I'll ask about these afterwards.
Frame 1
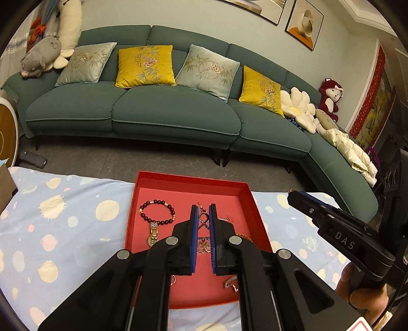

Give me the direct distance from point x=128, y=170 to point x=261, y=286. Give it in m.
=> 0.933 m
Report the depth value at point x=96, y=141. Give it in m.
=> 0.932 m
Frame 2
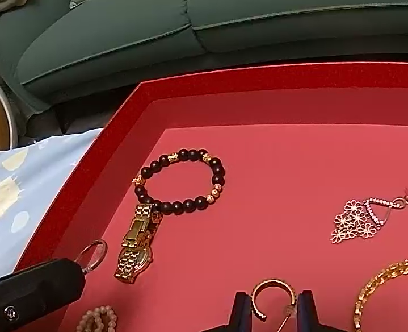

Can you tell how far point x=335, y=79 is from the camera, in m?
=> 0.204 m
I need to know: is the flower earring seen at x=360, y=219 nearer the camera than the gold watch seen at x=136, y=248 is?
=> yes
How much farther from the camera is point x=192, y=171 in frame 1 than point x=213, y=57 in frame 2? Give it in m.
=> 0.159 m
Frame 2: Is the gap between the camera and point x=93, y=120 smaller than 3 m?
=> yes
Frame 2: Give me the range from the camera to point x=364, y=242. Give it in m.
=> 0.160 m
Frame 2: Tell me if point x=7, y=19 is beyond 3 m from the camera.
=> no
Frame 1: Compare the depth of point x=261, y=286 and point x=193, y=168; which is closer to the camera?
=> point x=261, y=286
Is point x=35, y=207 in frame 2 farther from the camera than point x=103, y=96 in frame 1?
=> no
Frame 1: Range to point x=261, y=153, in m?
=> 1.023 m
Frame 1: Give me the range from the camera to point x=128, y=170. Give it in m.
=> 0.853 m
